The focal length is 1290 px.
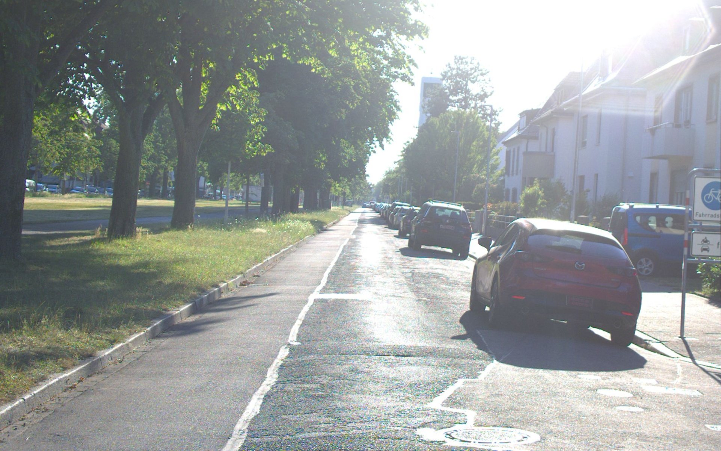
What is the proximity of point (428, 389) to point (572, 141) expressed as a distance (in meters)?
69.4

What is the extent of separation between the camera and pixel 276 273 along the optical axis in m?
27.5

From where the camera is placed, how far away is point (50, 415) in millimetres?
9191

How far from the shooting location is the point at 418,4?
35075 millimetres

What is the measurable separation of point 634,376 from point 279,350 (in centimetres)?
351

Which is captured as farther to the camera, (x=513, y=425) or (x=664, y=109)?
(x=664, y=109)

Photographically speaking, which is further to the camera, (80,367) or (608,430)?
(80,367)

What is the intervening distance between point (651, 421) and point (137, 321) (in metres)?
7.02

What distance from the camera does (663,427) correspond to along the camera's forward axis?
915 centimetres

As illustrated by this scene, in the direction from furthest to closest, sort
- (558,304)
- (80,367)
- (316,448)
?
(558,304) → (80,367) → (316,448)

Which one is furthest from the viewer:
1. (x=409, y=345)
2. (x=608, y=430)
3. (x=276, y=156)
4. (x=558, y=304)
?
(x=276, y=156)

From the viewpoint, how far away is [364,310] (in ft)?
59.1

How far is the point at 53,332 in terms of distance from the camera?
1239 centimetres

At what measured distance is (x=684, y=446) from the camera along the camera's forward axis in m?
8.49

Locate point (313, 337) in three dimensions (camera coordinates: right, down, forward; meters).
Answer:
(-0.50, 1.30, 14.47)

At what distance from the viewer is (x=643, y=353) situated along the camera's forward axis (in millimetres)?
15358

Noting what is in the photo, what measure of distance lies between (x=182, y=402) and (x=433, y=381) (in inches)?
94.0

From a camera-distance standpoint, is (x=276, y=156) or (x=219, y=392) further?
(x=276, y=156)

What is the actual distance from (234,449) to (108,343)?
15.9ft

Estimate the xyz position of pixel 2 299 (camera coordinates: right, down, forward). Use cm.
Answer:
(-405, 89, 1463)

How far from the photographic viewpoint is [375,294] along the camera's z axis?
2090 cm

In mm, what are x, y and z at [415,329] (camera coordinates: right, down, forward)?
(697, 1304, 15627)

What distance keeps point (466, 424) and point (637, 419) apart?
1345 mm
